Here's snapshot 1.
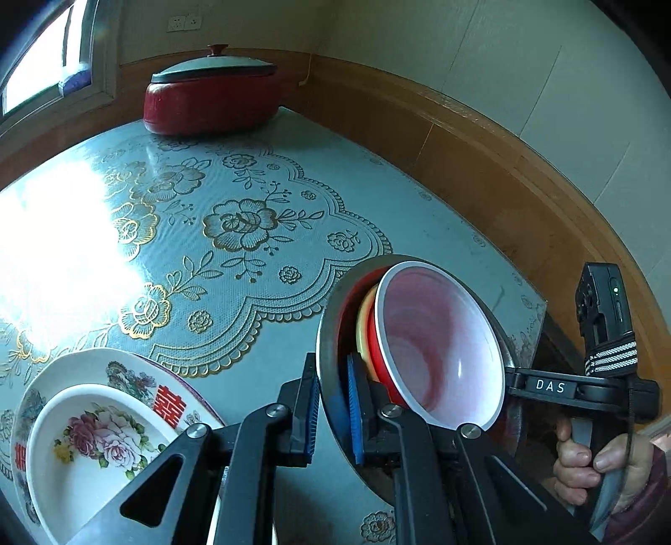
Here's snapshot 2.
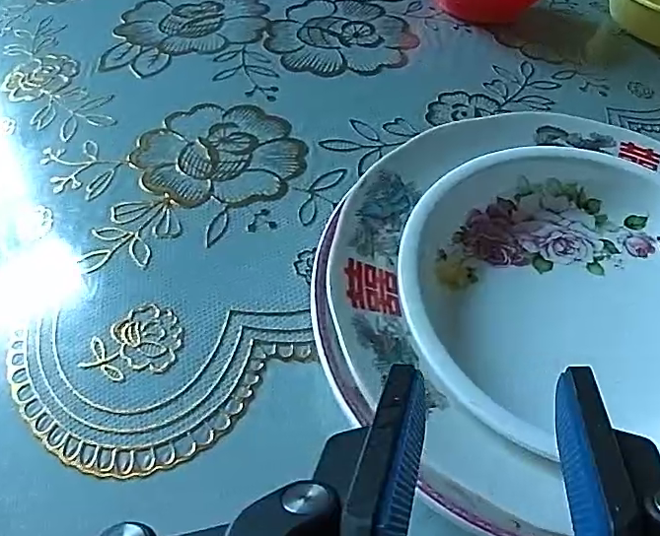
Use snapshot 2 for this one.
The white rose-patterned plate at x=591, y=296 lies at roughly 22.5cm from the camera.
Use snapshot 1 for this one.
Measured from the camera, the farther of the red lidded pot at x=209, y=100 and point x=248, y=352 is the red lidded pot at x=209, y=100.
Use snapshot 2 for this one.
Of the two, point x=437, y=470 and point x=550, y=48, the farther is point x=550, y=48.
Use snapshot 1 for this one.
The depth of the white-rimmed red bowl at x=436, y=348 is 16.5cm.
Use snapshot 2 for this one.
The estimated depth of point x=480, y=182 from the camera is 23.6cm.
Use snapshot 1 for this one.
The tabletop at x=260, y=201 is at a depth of 32.0cm.
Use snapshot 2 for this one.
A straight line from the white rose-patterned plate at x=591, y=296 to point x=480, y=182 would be 6.4cm long.
